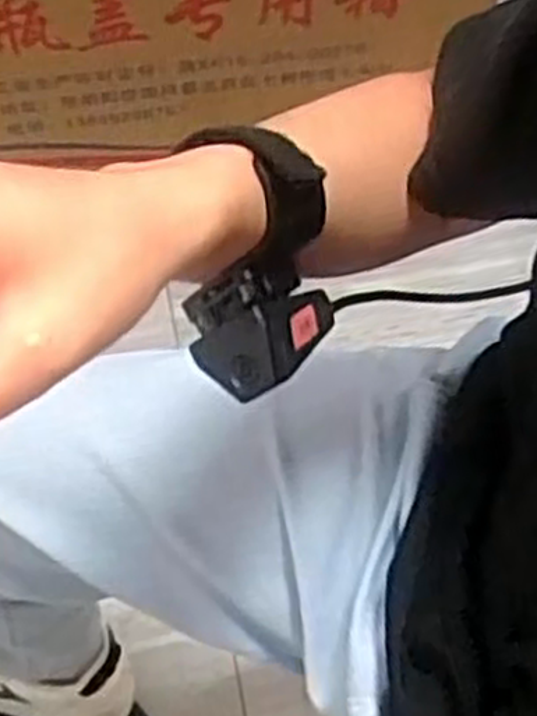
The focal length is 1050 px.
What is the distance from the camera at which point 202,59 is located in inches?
39.07

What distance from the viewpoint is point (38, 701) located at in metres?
1.019

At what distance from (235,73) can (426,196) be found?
63.1 cm

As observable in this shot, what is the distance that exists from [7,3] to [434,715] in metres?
0.676

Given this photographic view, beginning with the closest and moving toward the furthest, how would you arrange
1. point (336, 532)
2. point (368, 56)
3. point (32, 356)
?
point (32, 356) < point (336, 532) < point (368, 56)

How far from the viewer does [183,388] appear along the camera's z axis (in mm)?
646

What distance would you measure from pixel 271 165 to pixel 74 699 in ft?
2.568

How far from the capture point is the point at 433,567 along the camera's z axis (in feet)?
1.828

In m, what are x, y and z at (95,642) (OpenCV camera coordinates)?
(-0.153, 0.246, 0.964)

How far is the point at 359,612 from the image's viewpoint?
0.594 m

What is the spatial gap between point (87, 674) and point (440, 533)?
52.8cm

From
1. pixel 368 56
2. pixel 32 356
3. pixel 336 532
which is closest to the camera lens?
pixel 32 356

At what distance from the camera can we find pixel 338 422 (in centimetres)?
63.6

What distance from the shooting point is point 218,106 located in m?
1.064

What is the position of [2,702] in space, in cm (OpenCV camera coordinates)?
(-25.6, 32.6, 105.7)

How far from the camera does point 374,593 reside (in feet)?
1.943

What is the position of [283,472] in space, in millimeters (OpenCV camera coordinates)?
(9, 64, 625)

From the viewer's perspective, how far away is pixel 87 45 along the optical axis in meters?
0.956

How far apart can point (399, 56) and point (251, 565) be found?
0.588 metres

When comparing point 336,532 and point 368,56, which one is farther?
point 368,56

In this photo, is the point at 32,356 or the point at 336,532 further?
the point at 336,532

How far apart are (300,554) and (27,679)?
466 millimetres
